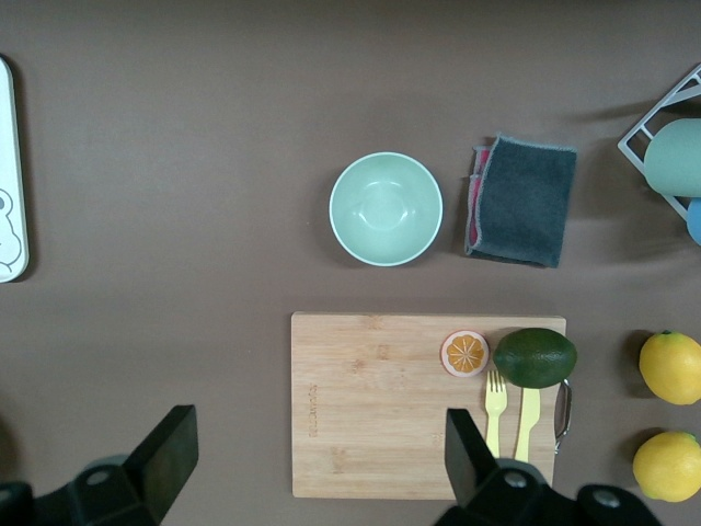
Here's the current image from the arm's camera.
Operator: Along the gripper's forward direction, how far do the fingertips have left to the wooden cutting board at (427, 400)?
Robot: 336 mm
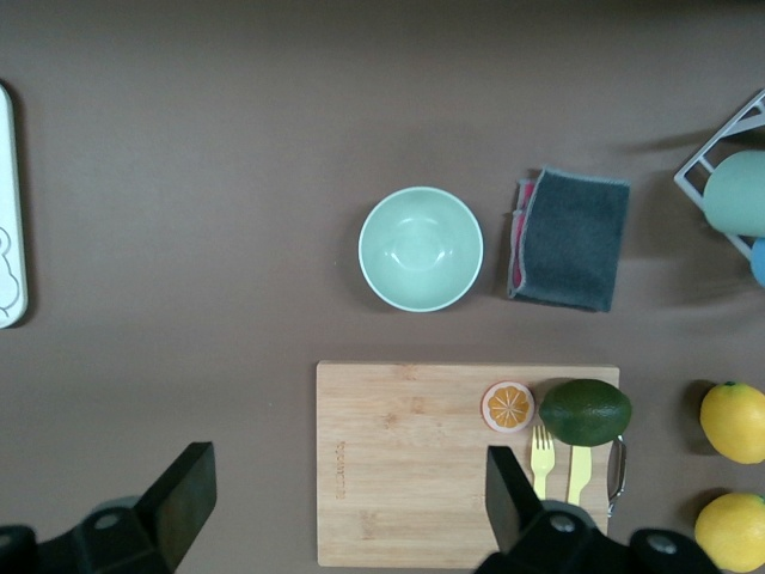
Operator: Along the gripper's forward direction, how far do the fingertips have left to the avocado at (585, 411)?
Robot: 271 mm
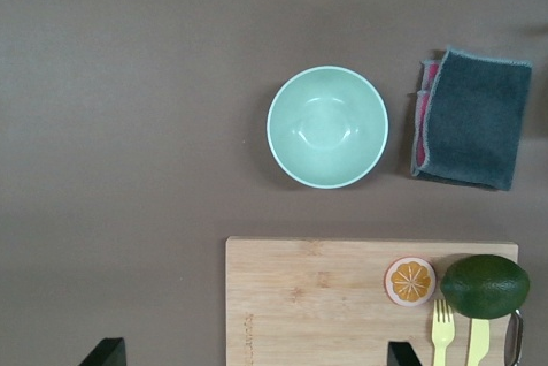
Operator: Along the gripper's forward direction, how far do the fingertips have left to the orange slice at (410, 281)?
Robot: 326 mm
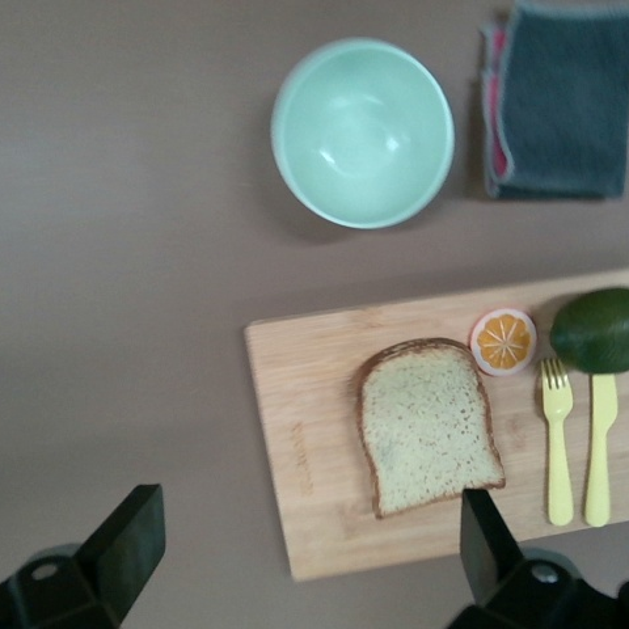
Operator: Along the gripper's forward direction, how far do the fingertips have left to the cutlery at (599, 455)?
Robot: 270 mm
